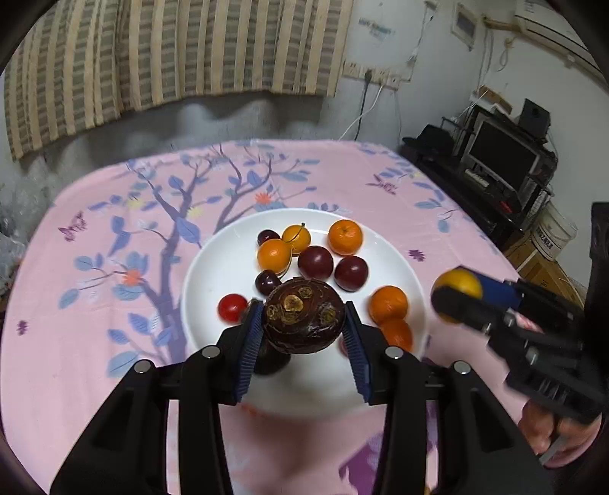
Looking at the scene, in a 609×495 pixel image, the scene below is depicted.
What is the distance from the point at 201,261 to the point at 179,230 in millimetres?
94

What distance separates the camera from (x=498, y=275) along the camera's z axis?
30.9 cm

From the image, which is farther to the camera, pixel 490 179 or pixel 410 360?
pixel 490 179

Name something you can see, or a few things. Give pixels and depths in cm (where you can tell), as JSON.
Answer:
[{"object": "striped curtain", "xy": [171, 53]}, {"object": "white plate", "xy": [213, 274], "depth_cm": 24.1}, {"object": "pink tablecloth", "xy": [95, 335]}, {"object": "small red tomato", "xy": [232, 307], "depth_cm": 20.5}]

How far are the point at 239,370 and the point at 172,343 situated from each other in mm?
169

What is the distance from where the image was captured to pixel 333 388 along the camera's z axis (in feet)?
0.605

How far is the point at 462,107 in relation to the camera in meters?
1.021

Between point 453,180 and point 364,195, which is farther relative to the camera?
point 453,180

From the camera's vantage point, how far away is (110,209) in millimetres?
297

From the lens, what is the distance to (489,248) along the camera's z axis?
35.5cm

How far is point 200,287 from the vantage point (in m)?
0.223

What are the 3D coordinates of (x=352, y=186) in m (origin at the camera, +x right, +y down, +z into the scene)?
(0.099, -0.126, 0.439)

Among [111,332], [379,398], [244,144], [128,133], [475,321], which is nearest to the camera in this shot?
[379,398]

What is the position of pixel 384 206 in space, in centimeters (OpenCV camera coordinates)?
(15.1, -8.0, 40.7)

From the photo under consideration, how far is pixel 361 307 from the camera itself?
253 millimetres

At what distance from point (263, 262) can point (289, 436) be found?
0.579 feet

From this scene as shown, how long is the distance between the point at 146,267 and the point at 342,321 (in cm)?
25.5

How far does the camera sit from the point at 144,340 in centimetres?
18.8
